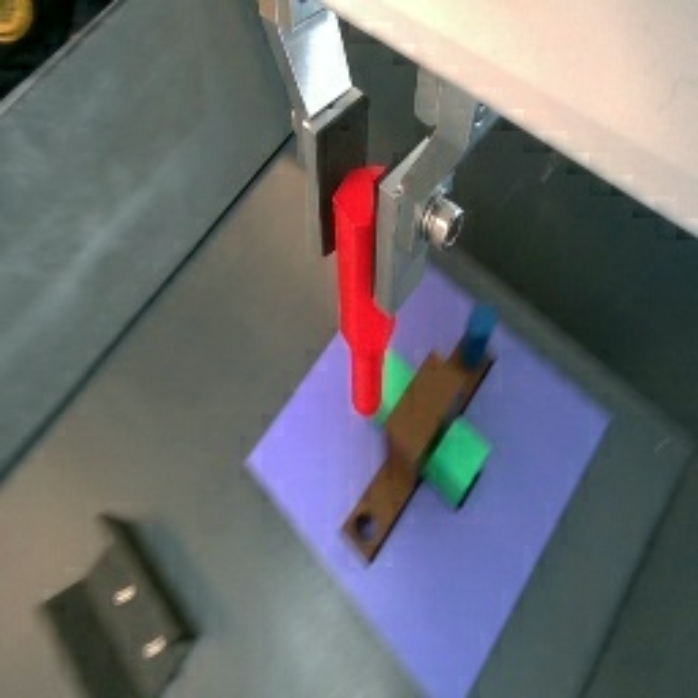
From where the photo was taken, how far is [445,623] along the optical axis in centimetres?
33.2

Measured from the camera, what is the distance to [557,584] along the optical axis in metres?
0.379

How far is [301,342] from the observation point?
19.20 inches

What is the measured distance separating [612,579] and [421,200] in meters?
0.391

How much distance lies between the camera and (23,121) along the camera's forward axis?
0.458m

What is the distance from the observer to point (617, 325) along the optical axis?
16.02 inches

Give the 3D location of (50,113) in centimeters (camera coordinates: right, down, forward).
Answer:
(-32.3, -19.6, 46.8)

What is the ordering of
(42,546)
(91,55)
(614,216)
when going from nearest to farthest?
(614,216) → (42,546) → (91,55)

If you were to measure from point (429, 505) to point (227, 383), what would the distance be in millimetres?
247

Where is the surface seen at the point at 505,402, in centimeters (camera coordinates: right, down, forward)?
(14.8, 3.6, 38.2)

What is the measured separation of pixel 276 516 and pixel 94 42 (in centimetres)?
44.8

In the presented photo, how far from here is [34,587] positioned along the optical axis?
435mm

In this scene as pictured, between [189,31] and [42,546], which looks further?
[189,31]

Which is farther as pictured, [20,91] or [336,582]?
[20,91]

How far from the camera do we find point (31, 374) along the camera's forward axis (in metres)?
0.478

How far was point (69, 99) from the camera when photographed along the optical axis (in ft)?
1.557

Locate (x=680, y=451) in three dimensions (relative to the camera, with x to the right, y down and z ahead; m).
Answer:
(0.325, 0.074, 0.403)

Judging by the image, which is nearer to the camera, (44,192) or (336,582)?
(336,582)

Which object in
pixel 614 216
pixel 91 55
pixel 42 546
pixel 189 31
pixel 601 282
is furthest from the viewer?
pixel 189 31

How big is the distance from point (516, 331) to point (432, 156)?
0.399m

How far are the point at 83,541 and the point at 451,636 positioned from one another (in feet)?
1.233

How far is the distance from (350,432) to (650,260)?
0.280 m

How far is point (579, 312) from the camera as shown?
1.417 ft
